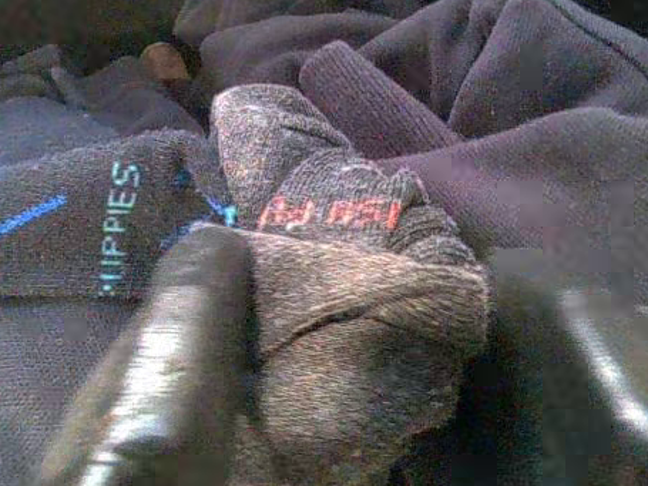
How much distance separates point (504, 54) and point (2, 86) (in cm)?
16.9

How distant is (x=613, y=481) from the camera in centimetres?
6.4

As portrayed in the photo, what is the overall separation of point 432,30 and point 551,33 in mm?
37

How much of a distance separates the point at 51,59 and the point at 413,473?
0.636 ft

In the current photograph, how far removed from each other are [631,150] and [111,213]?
0.104m

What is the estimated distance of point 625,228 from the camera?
0.105 metres

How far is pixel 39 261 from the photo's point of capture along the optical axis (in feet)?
0.409

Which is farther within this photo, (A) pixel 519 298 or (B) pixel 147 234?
(B) pixel 147 234

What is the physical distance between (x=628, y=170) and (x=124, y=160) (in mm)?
103

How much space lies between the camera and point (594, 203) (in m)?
0.109

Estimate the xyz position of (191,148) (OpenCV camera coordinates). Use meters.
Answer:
(-0.031, -0.022, 0.133)

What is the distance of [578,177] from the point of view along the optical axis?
110 mm

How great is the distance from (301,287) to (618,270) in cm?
5.7

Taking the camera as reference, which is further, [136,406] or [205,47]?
[205,47]

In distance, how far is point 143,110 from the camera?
0.202m

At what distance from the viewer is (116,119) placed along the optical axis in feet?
0.652

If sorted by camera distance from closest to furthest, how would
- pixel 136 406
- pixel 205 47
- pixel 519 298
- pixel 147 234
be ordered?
pixel 136 406
pixel 519 298
pixel 147 234
pixel 205 47

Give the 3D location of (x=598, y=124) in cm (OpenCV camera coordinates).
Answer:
(5.1, -2.2, 10.6)

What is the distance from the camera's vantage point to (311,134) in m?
0.132

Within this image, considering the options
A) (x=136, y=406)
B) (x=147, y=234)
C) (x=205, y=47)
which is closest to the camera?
(x=136, y=406)

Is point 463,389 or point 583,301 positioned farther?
point 463,389

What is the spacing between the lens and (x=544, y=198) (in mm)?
113

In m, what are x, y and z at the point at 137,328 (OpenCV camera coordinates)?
(-0.022, 0.010, 0.069)
